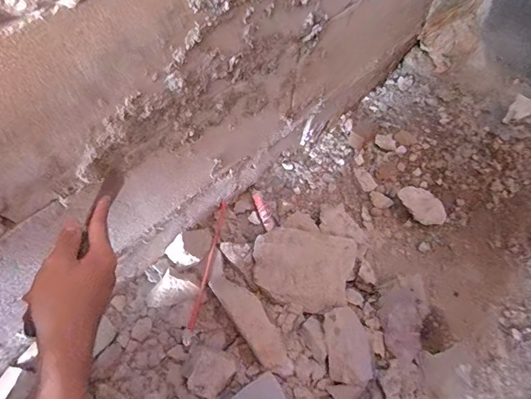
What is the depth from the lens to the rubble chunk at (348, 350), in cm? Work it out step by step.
Edge pixels: (346, 305), (356, 385)
Physical span across the view ~ 14.1 cm
Apparent span = sqrt((356 - 346)**2 + (385 - 305)**2) = 81 px
Focal length ~ 390 px
Depth = focal length * physical span / apparent span = 390 * 14.1 / 81 = 67.9 cm
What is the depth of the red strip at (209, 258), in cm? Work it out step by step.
Edge pixels: (225, 202), (190, 331)
Physical span across the view ~ 26.0 cm
Apparent span = sqrt((225 - 190)**2 + (331 - 202)**2) = 134 px
Depth = focal length * physical span / apparent span = 390 * 26.0 / 134 = 75.7 cm
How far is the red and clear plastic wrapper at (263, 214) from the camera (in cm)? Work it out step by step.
Edge pixels: (255, 192), (271, 229)
Physical span across the view ~ 8.7 cm
Apparent span = sqrt((271 - 255)**2 + (229 - 192)**2) = 40 px
Depth = focal length * physical span / apparent span = 390 * 8.7 / 40 = 84.8 cm
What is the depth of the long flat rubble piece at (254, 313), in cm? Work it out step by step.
Edge pixels: (215, 255), (293, 373)
Physical span across the view ~ 25.1 cm
Apparent span = sqrt((293 - 215)**2 + (373 - 255)**2) = 141 px
Depth = focal length * physical span / apparent span = 390 * 25.1 / 141 = 69.4 cm
